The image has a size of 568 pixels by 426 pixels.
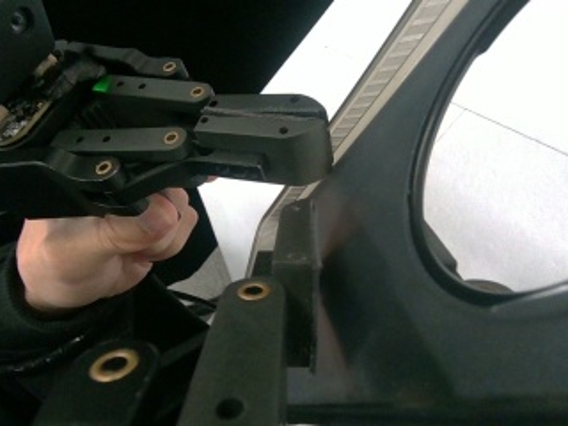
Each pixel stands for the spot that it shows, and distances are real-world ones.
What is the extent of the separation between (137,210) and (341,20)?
0.320m

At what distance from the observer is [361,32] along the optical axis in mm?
334

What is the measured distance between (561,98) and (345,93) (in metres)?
0.166

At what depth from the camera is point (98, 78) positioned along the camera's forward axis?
0.147 meters

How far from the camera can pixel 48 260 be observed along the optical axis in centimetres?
16.7

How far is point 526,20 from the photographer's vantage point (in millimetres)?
210

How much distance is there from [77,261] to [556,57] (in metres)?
0.246

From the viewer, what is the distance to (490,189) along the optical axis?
0.604 feet

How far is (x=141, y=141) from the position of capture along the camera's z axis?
0.121m

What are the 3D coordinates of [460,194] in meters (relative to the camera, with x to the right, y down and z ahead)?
(0.092, -0.010, 0.196)

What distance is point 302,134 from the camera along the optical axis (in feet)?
0.297

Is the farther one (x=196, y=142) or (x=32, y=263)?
(x=32, y=263)

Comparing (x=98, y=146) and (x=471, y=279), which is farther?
(x=471, y=279)

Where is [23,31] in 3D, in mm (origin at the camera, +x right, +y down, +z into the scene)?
(-82, -58, 127)

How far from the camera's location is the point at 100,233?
153 mm

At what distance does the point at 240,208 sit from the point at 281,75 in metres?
0.160

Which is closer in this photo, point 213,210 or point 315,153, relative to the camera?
point 315,153
